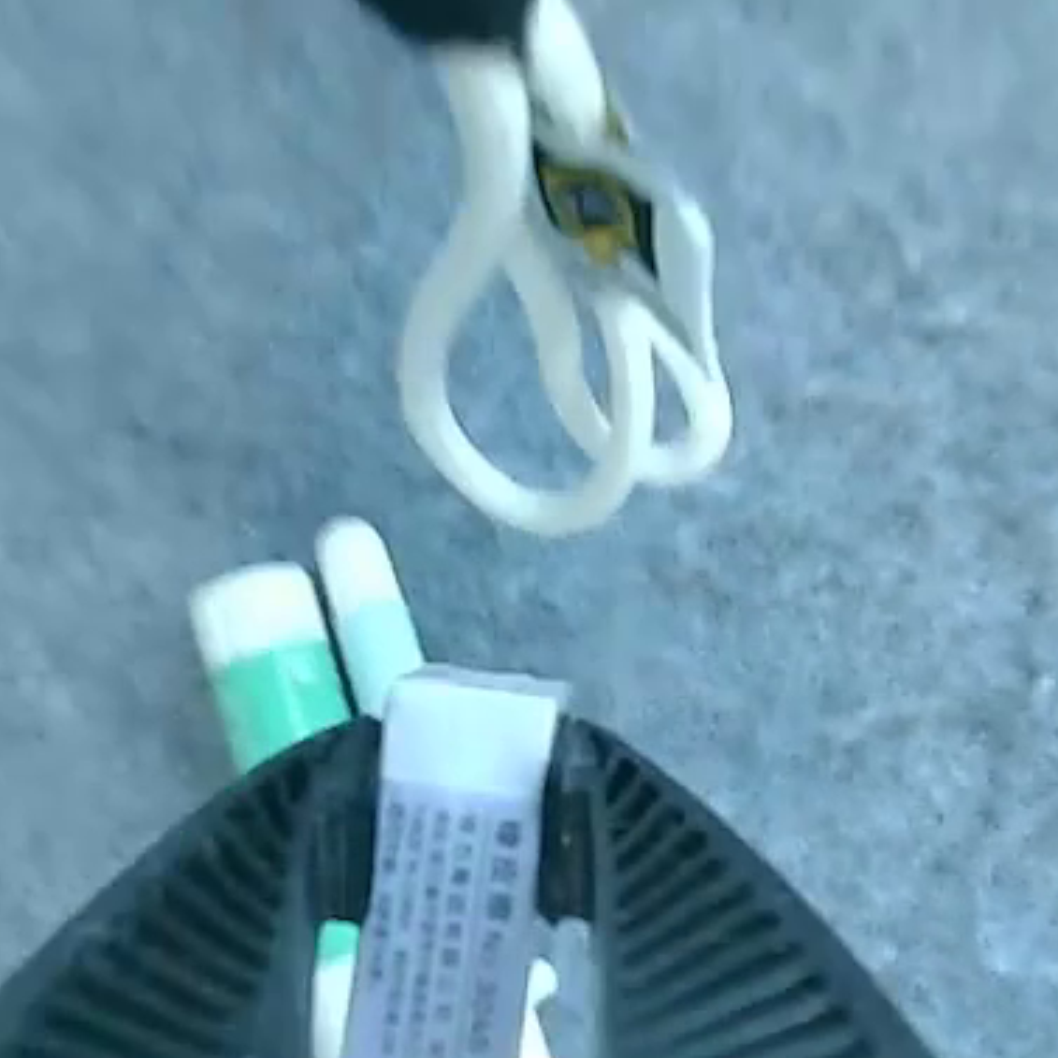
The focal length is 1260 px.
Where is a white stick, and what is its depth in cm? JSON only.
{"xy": [472, 719], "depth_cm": 12.4}
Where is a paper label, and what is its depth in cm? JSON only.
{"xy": [442, 966], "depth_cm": 11.9}
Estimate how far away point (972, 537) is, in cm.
19.6
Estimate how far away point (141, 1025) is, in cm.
8.7
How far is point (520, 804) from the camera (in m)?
0.122
